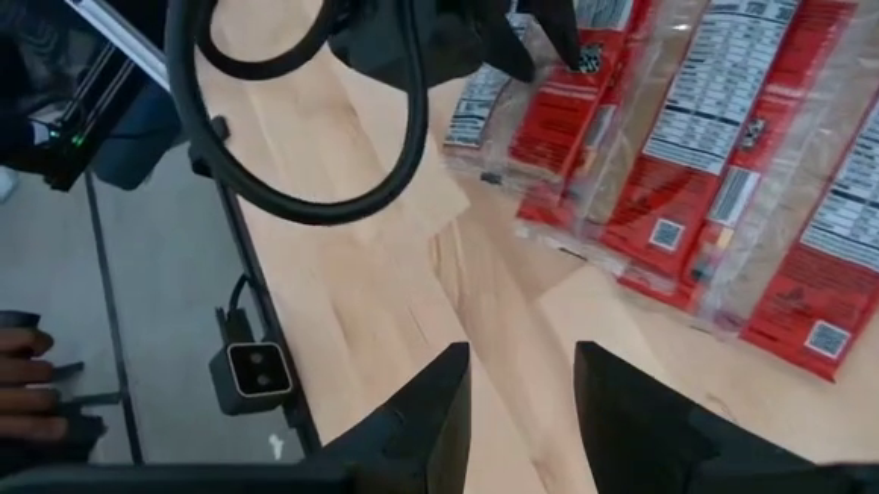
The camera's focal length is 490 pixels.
What lateral correction lines the TCP up with the popcorn bag near (826, 237), in inches? Reply in plain English. -> For the fingers to line up with the popcorn bag near (826, 237), the hand should shift 5.6 inches right.
After going 6 inches forward, am I still short of the popcorn bag near (826, 237)? Yes or no? -> no
